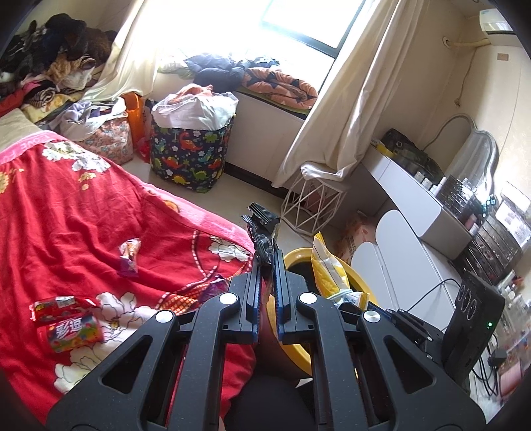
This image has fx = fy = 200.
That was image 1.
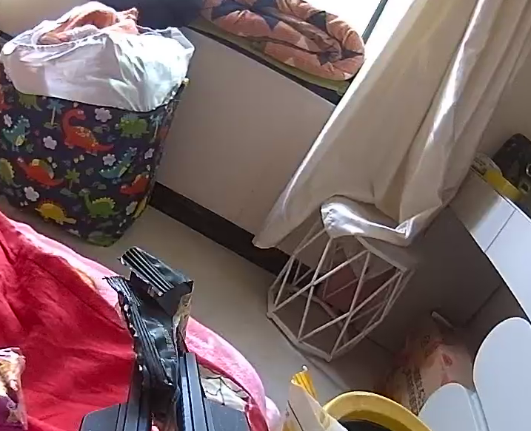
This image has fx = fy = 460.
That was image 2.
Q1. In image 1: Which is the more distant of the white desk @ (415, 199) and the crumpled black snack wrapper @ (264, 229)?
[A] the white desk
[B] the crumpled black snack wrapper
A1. A

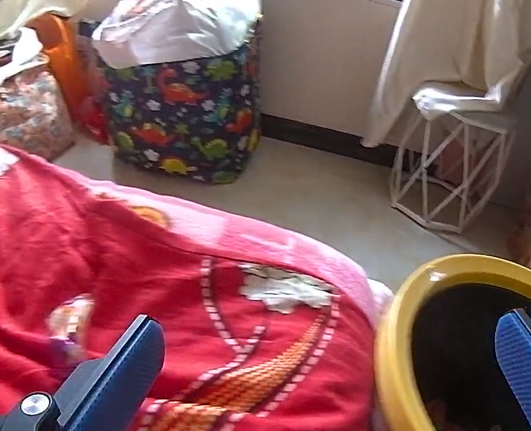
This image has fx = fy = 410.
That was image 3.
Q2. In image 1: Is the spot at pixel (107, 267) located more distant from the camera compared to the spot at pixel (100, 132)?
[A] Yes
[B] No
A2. B

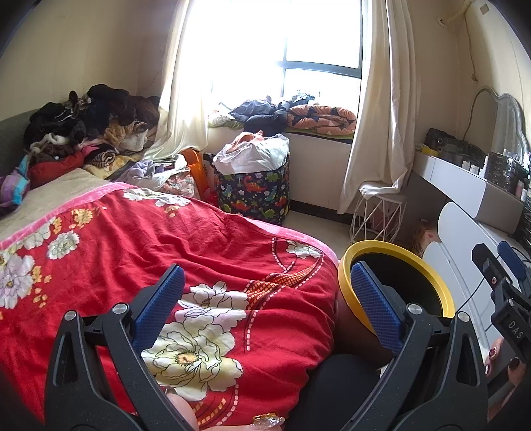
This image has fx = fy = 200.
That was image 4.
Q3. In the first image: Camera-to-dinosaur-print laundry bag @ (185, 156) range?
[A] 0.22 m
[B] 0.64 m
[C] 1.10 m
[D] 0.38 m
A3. C

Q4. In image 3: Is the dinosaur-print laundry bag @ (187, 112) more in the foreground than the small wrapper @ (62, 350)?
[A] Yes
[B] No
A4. B

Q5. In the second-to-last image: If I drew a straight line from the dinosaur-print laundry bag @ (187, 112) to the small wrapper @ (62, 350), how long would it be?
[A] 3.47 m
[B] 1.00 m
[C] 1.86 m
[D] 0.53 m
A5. B

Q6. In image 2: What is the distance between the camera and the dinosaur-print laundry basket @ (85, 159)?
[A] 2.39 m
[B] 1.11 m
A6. B

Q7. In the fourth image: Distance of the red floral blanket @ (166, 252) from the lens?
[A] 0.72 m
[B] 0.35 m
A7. B

